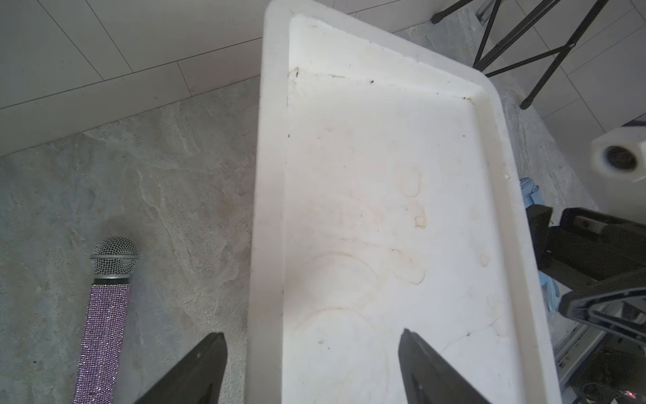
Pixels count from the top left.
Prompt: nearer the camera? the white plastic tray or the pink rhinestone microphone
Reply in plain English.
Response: The white plastic tray, I think.

